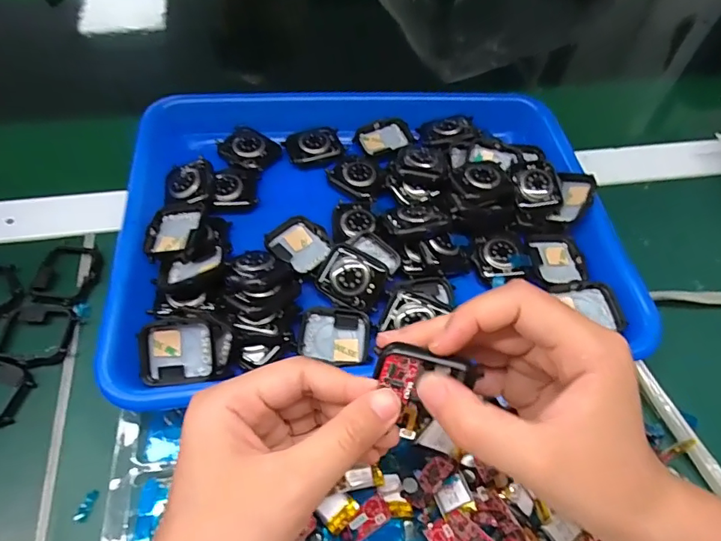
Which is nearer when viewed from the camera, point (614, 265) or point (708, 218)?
point (614, 265)

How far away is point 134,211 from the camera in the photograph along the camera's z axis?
0.314 meters

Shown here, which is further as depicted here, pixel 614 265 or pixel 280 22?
pixel 280 22

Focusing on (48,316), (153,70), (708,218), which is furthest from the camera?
(153,70)

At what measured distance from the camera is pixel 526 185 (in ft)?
1.130

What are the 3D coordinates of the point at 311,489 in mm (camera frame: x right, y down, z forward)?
(-18, 81, 178)

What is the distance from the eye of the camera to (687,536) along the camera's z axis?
0.193 m

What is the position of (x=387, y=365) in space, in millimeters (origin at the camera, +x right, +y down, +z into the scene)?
(12, 40, 203)

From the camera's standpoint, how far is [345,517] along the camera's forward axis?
9.96 inches

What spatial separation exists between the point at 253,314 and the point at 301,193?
0.386 feet

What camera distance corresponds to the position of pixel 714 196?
0.383 meters

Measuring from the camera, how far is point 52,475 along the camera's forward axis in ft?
0.884

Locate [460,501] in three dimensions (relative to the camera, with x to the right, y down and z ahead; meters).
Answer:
(0.053, 0.123, 0.256)

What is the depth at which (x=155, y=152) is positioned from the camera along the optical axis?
13.86 inches

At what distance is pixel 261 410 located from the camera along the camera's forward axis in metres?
0.195

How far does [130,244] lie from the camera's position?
11.85 inches

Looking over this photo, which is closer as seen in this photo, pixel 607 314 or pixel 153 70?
pixel 607 314

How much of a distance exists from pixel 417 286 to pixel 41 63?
4.726 ft

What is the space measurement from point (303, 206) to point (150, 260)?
0.374 ft

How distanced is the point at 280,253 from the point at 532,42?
65.1 cm

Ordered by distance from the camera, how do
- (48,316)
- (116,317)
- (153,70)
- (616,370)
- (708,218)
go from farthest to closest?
(153,70), (708,218), (48,316), (116,317), (616,370)

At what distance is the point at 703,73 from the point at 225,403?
101.1 cm

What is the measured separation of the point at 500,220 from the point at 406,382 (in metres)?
0.180
